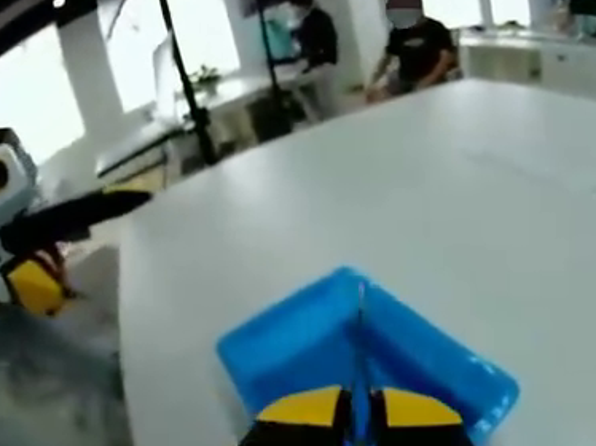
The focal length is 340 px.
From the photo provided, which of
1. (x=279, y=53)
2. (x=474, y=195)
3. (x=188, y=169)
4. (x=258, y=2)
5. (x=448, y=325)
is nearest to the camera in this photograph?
(x=448, y=325)

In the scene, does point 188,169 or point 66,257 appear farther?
point 188,169

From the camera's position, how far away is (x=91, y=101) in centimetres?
331.1

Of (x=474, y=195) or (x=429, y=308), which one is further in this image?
(x=474, y=195)

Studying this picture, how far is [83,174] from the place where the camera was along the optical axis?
3.582m

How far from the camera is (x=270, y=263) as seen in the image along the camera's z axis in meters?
0.392

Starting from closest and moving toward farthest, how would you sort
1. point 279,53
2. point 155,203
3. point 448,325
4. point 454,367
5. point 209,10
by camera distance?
point 454,367
point 448,325
point 155,203
point 279,53
point 209,10

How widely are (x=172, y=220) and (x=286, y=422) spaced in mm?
556

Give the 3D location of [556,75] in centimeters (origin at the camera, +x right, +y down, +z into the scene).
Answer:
(183.5, -111.3, 175.8)

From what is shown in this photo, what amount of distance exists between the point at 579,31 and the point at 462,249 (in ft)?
16.484

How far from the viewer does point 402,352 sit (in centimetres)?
22.6

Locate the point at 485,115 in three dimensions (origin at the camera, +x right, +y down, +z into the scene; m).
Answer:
(0.416, -0.249, 0.654)

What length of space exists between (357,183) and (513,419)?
39.8cm

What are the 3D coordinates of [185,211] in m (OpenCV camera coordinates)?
(-0.209, -0.022, 0.603)

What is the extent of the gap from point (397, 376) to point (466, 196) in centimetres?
27.4

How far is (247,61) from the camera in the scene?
3837 millimetres

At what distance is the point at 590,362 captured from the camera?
16.2 cm

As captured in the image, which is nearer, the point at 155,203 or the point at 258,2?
the point at 155,203

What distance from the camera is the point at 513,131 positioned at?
542mm

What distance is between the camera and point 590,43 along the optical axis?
2.771 meters

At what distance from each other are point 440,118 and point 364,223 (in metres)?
0.443

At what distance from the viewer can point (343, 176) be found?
1.792ft

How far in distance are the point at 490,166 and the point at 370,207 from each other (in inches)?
8.08
